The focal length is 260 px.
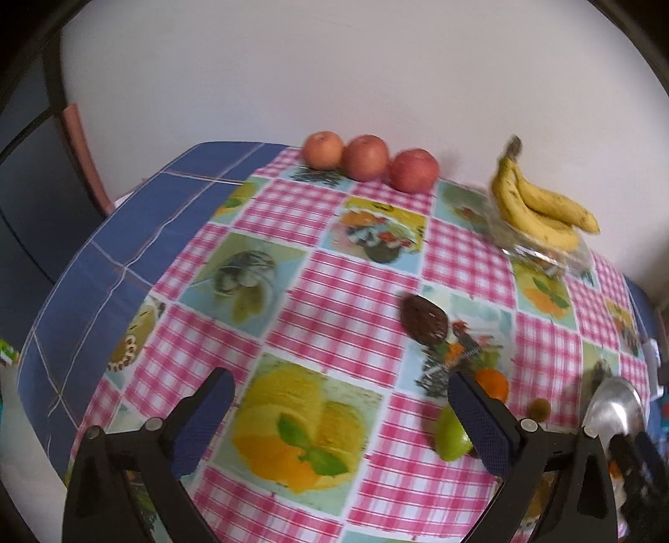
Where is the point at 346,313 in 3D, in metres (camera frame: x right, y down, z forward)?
(0.008, 0.019, 0.247)

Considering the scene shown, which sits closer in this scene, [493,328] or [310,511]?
[310,511]

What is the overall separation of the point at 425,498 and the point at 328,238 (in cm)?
28.6

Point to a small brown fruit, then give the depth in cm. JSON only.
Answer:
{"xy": [539, 407], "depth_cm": 17.5}

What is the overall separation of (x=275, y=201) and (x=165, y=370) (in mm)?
258

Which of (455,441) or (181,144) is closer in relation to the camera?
(455,441)

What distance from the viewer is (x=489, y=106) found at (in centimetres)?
27.0

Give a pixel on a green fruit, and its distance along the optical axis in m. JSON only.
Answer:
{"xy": [449, 437], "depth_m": 0.159}

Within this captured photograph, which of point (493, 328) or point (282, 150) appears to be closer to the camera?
point (493, 328)

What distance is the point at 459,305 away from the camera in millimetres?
251

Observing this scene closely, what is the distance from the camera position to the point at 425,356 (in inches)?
8.87

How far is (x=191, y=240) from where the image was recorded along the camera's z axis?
0.300m

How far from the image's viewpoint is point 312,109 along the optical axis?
1.262 ft

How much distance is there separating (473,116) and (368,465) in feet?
1.575

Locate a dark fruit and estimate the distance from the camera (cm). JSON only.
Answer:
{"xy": [424, 320], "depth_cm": 21.3}

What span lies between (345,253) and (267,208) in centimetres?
13.4

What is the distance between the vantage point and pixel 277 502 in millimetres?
149

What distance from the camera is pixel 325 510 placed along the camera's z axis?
5.82 inches

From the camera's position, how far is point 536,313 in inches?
9.56

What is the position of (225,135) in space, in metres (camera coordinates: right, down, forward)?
(-0.265, -0.370, 0.476)
